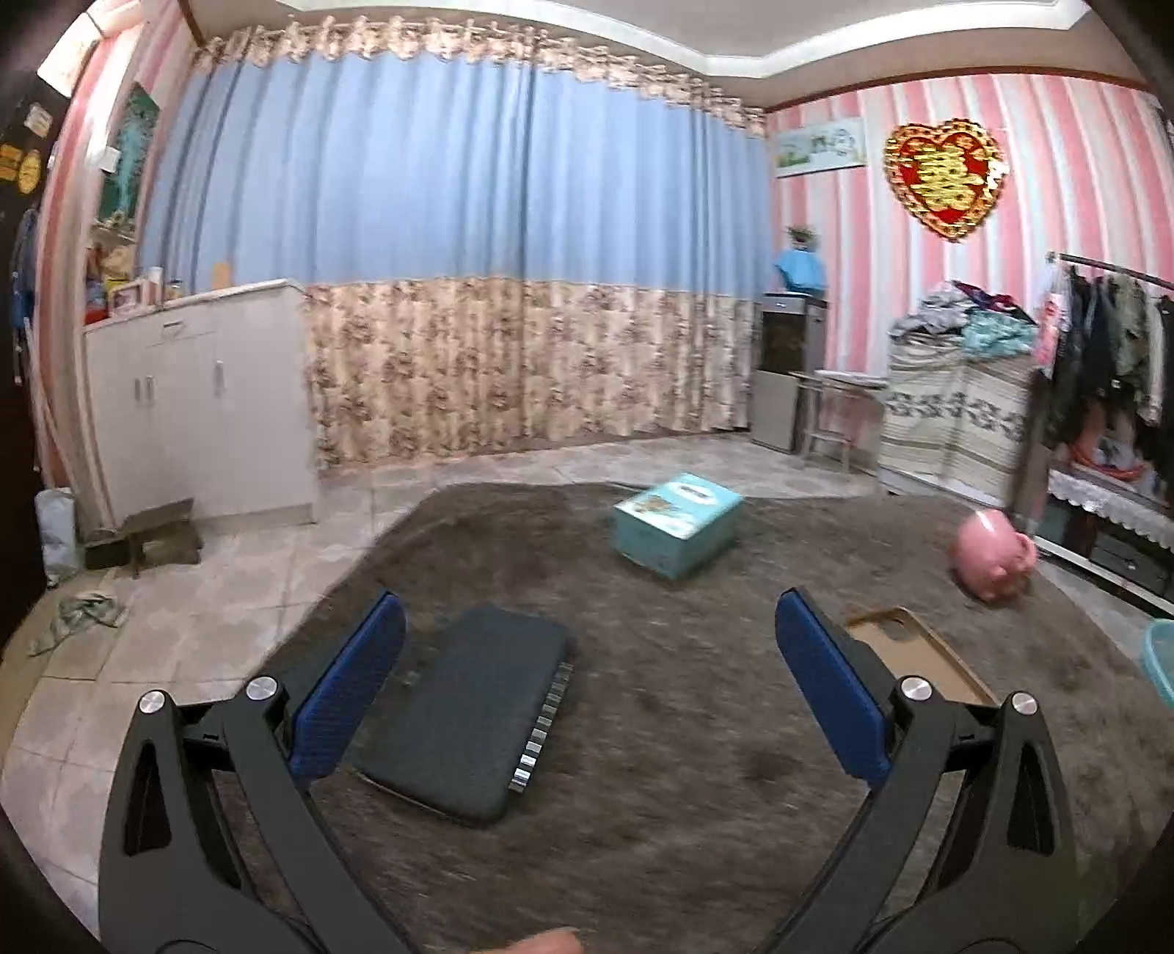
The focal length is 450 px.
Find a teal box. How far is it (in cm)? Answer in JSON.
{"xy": [670, 528], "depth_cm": 35.9}
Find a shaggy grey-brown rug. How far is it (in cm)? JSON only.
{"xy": [687, 800], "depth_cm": 16.9}
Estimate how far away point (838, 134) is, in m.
2.111
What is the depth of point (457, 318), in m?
2.206
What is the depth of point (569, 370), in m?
2.599
